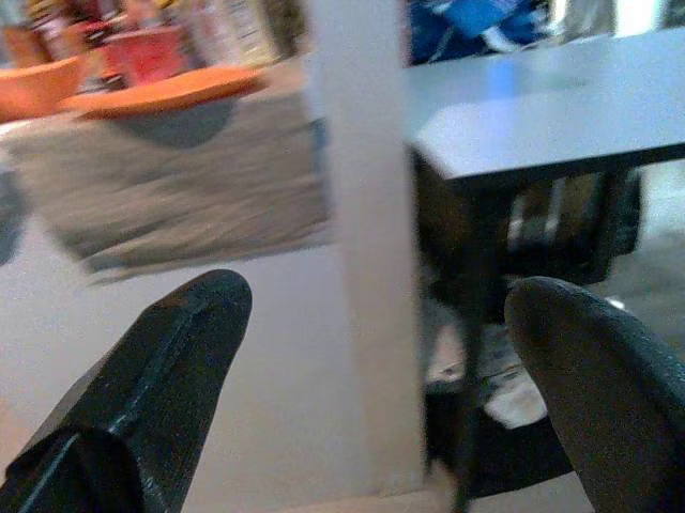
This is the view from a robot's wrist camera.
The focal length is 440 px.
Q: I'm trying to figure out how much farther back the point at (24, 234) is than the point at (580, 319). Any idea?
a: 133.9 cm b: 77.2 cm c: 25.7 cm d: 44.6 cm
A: d: 44.6 cm
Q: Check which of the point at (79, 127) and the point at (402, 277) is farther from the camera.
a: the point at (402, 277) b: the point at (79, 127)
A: a: the point at (402, 277)
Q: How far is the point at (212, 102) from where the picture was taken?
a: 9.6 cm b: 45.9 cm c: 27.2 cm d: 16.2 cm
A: b: 45.9 cm
